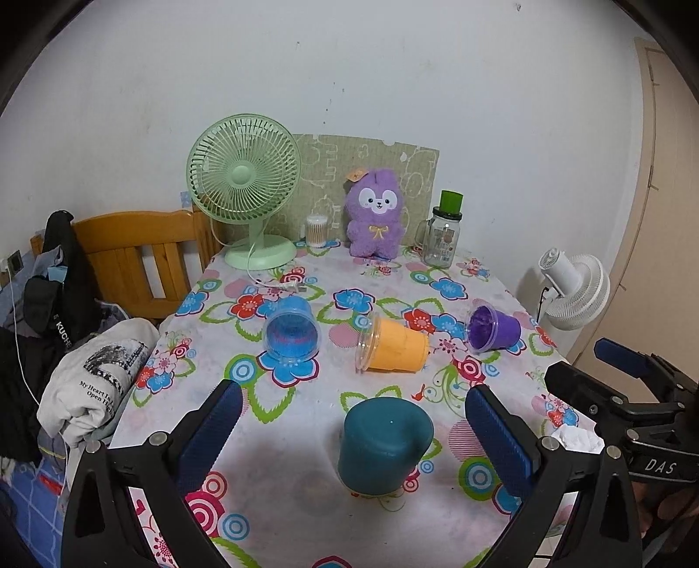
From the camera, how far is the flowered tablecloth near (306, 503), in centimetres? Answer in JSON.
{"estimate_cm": 19.9}
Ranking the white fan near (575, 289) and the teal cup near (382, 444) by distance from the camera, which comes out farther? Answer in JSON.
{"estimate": "white fan"}
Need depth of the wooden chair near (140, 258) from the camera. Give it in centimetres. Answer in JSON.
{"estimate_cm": 63.6}
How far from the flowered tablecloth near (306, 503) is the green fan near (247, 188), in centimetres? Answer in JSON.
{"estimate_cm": 47.0}
